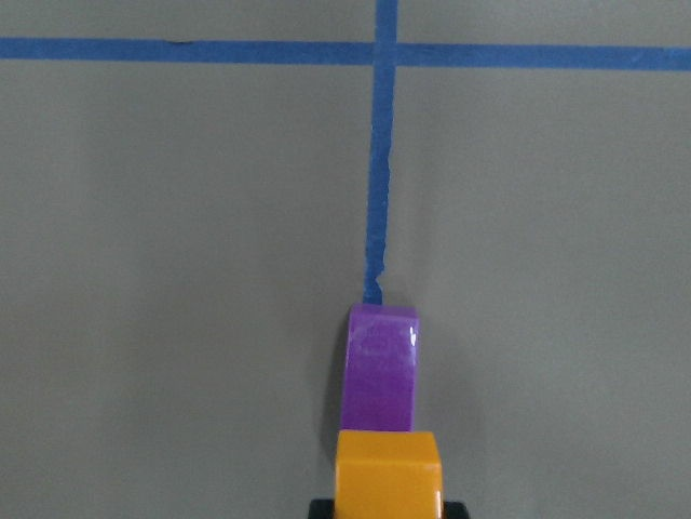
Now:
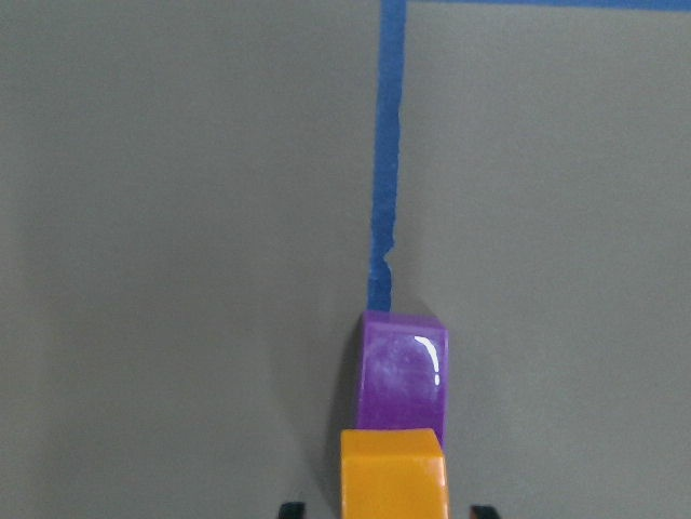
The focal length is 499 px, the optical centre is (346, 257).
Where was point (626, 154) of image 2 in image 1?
[584, 194]
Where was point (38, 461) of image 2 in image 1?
[103, 429]
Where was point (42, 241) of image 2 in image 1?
[106, 259]
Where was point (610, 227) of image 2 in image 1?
[569, 256]
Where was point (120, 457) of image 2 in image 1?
[165, 430]
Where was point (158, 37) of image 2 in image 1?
[194, 98]
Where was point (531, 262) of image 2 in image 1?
[499, 284]
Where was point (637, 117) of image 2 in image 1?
[594, 162]
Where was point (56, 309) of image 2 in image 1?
[117, 312]
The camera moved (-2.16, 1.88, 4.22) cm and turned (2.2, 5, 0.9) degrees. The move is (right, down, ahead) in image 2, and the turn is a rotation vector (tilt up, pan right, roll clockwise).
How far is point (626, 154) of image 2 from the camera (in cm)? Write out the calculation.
Match in image 1: (584, 194)
Lens distortion: small
With the camera's turn undone = (584, 194) rotated by (-2.2, -5, -0.9) degrees = (531, 212)
Shift in x = 531 - 626 = -95 px
Pixels from centre = 531 - 346 = 185 px
Depth = (focal length * move right - pixels from centre * move ahead) / shift = (499 * (-2.16) - 185 * 4.22) / (-95) = (-1077.84 - 780.7) / (-95) = -1858.54 / (-95) = 19.6 cm
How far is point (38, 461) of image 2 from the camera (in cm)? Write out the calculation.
Match in image 1: (103, 429)
Lens distortion: small
With the camera's turn undone = (103, 429) rotated by (-2.2, -5, -0.9) degrees = (46, 464)
Shift in x = 46 - 38 = 8 px, too small to triangulate
Depth ~ 20.7 cm
